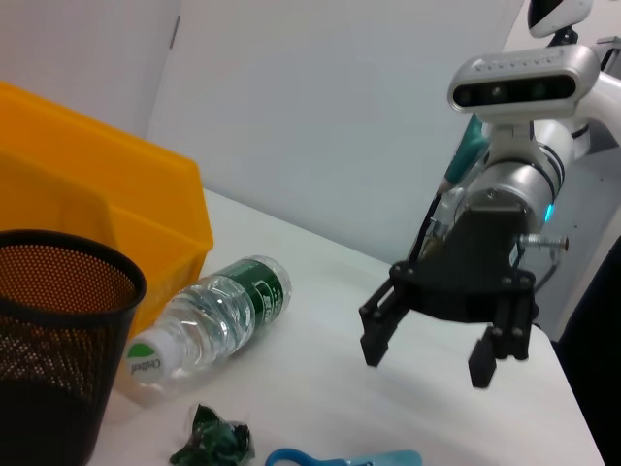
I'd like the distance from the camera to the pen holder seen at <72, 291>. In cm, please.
That's 33.0 cm.

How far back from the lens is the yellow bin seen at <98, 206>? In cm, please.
Estimated at 35.2 cm.

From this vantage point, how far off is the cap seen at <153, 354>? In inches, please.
Maybe 14.2 in.

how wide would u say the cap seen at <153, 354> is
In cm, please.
Approximately 3.5 cm.

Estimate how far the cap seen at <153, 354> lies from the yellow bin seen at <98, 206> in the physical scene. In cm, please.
Around 9.5 cm.

